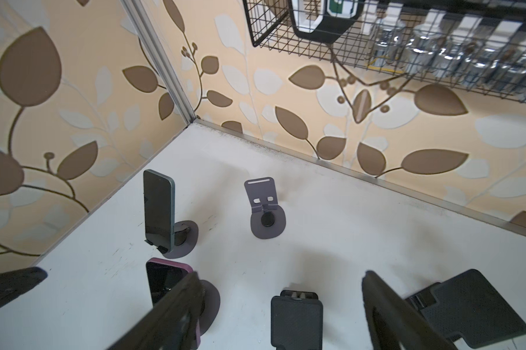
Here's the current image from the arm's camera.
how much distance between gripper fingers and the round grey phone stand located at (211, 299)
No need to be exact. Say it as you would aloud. thirty-six centimetres
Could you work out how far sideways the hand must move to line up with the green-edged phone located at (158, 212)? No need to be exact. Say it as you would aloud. left twenty-three centimetres
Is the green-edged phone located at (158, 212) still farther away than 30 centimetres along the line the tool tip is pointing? nope
